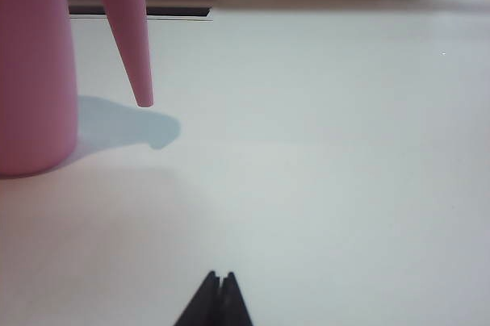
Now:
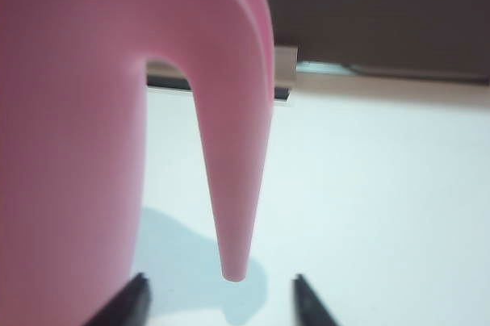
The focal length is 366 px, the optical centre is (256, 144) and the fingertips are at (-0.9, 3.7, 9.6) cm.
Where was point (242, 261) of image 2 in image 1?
[147, 85]
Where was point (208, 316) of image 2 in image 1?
[136, 147]
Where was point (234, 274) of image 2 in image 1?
[143, 102]
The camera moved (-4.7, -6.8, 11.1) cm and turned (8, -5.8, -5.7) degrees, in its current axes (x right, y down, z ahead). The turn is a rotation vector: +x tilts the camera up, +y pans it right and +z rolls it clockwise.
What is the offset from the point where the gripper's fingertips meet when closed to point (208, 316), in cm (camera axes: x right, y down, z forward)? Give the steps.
Same point in image 1: (136, 147)
Lens distortion: small
Corrected for the turn = (136, 147) rotated by (-8, 5.8, 5.7) degrees = (173, 188)
Disparity in y = 188 - 316 = -128 px
Pixels from centre = 188 - 144 = 44 px
Depth = (focal length × move down - pixels from centre × move ahead) / disparity = (366 × (-6.8) - 44 × 11.1) / (-128) = (-2488.8 - 488.4) / (-128) = -2977.2 / (-128) = 23.3 cm
Right of the camera = (x - centre x) × depth / focal length = (208 - 256) × 23.3 / 366 = -3.1 cm
Down from the camera = (y - centre y) × depth / focal length = (316 - 144) × 23.3 / 366 = 10.9 cm
Offset = (right, down, depth) - fingertips = (-3.1, 10.9, 23.3) - (-0.9, 3.7, 9.6) = (-2.2, 7.2, 13.7) cm
If I closed now, would that point be between the fingertips? no
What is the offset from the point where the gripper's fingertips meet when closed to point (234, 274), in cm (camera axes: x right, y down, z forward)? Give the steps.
Same point in image 1: (143, 102)
Lens distortion: small
Corrected for the turn = (143, 102) rotated by (-8, 5.8, 5.7) degrees = (185, 145)
Disparity in y = 145 - 274 = -129 px
Pixels from centre = 145 - 144 = 1 px
Depth = (focal length × move down - pixels from centre × move ahead) / disparity = (366 × (-6.8) - 1 × 11.1) / (-129) = (-2488.8 - 11.1) / (-129) = -2499.9 / (-129) = 19.4 cm
Right of the camera = (x - centre x) × depth / focal length = (234 - 256) × 19.4 / 366 = -1.2 cm
Down from the camera = (y - centre y) × depth / focal length = (274 - 144) × 19.4 / 366 = 6.9 cm
Offset = (right, down, depth) - fingertips = (-1.2, 6.9, 19.4) - (-0.9, 3.7, 9.6) = (-0.3, 3.2, 9.8) cm
If I closed now, would that point be between the fingertips? no
